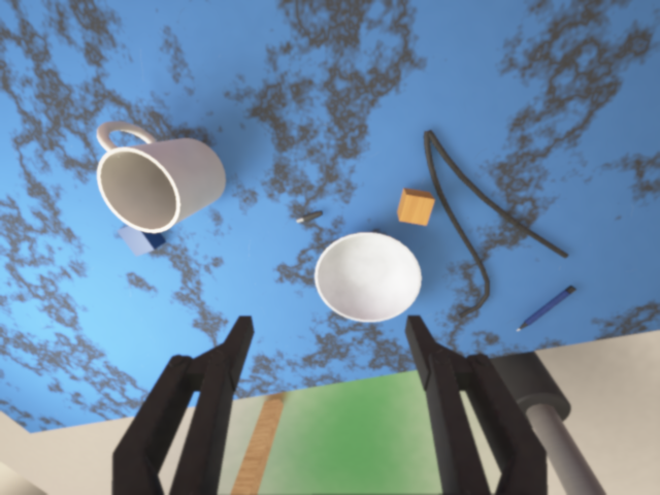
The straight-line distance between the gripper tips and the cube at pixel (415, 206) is 9 inches.
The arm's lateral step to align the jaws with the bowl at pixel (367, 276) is 2 inches to the right.
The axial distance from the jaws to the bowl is 9 inches.
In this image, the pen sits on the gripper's right.
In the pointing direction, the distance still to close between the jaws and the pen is 8 inches.
